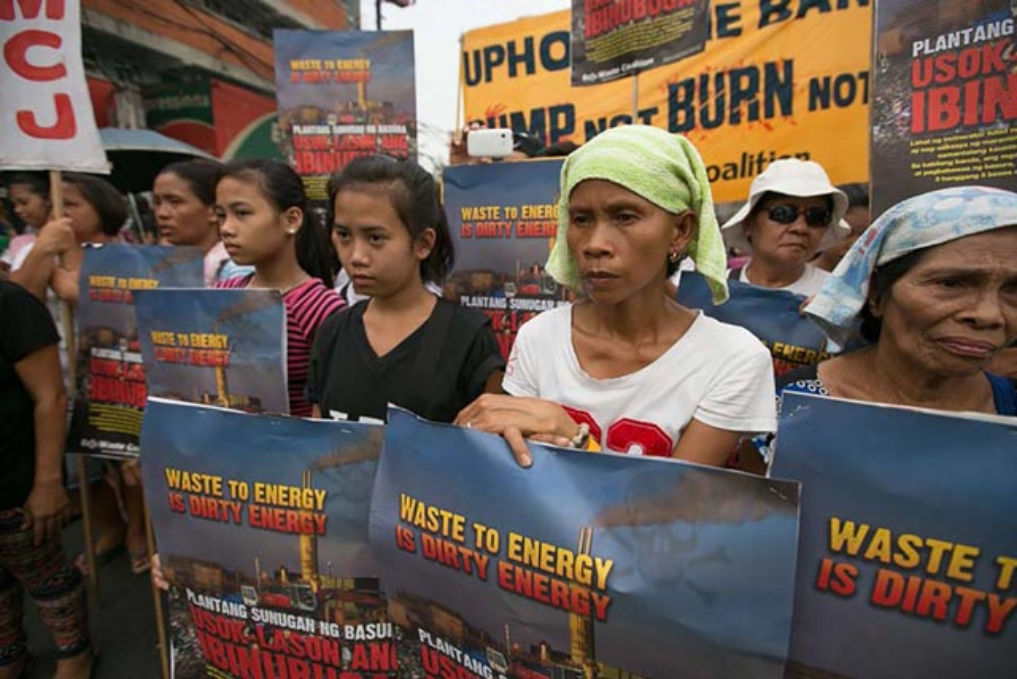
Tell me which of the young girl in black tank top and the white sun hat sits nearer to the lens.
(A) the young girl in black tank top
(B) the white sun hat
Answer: A
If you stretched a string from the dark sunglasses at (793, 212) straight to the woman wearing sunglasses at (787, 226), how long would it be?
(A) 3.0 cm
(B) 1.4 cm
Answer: A
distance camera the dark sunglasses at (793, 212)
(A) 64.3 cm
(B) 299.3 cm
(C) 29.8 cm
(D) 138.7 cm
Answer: D
